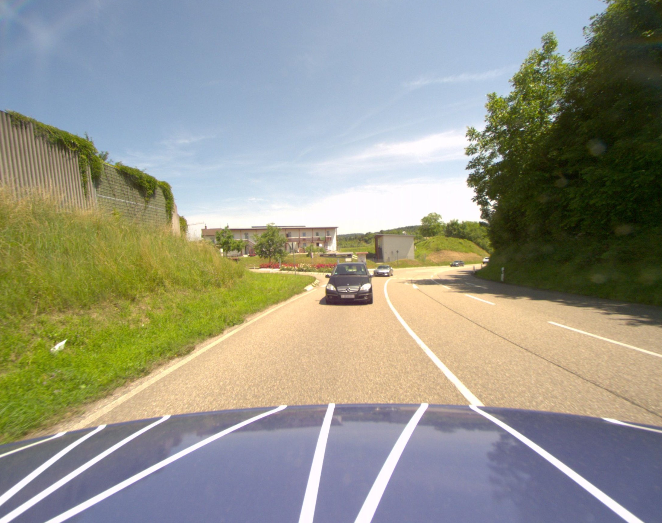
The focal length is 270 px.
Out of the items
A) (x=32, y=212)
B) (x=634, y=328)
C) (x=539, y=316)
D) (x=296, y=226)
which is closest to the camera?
(x=32, y=212)

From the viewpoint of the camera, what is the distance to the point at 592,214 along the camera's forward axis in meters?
14.0

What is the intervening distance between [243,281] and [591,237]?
1791cm

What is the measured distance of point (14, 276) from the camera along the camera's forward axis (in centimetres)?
498

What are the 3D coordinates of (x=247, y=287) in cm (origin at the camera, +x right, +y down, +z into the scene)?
(-420, 134, 1380)

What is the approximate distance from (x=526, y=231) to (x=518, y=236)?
4237 millimetres

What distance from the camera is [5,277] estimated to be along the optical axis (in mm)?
4874

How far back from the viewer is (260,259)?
56879 mm

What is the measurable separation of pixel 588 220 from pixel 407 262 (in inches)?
1673

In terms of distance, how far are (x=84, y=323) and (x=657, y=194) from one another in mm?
19684

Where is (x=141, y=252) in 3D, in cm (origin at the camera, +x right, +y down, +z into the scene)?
(-631, -28, 919)

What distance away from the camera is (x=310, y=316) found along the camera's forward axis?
8.70m

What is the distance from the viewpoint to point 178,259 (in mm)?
10900

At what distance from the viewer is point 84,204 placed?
11029mm

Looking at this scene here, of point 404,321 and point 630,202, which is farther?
point 630,202

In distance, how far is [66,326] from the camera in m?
5.12

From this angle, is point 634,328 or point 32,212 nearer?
point 32,212

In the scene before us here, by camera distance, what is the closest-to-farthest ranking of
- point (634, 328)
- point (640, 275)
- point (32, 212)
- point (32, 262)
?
point (32, 262)
point (32, 212)
point (634, 328)
point (640, 275)

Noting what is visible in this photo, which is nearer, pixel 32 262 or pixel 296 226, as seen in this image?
pixel 32 262

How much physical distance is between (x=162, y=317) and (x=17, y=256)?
9.74 feet

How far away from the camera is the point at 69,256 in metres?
6.41

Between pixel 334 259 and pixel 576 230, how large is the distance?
35281 millimetres

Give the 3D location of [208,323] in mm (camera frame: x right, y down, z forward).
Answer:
(-3173, 1591, 7055)
